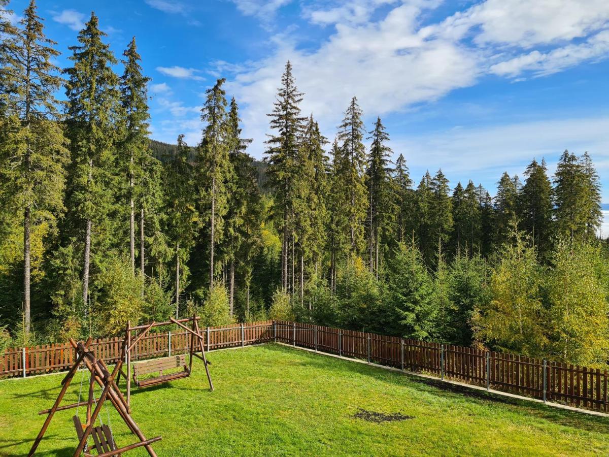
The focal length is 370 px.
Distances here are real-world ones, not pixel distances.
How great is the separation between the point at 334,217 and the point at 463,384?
26388 millimetres

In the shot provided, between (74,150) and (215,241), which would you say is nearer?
(74,150)

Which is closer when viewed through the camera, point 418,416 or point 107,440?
point 107,440

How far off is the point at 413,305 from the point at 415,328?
3.30 ft

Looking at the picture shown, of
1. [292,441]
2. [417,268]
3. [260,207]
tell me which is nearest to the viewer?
[292,441]

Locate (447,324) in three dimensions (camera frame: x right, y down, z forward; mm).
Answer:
(7532, 5070, 19391)

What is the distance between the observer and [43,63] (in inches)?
758

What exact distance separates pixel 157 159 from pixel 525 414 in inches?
1057

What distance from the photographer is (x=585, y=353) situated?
44.1ft

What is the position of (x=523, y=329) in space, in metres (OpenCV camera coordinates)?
(9.06, 4.17, 15.22)

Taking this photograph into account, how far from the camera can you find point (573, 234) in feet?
133

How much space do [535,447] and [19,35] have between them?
26.2 m

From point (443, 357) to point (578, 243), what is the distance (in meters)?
10.1

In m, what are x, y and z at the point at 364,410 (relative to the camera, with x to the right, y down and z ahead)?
(1.69, 5.17, 10.45)

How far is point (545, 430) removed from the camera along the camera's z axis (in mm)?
9172

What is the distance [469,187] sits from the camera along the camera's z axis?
56.6 m

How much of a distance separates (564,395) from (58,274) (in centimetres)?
2833

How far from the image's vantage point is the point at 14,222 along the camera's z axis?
2106 centimetres

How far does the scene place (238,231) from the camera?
112ft

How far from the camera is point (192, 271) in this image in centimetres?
3775

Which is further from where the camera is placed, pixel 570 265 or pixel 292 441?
pixel 570 265

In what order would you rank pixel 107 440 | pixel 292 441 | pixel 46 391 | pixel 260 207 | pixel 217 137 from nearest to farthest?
pixel 107 440
pixel 292 441
pixel 46 391
pixel 217 137
pixel 260 207

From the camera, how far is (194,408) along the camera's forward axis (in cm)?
1057
